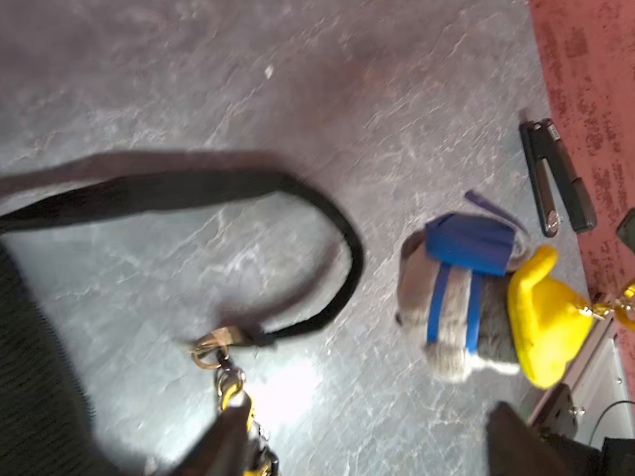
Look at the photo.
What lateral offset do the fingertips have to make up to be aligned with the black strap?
left: 13.3 centimetres
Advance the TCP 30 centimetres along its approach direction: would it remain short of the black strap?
nope
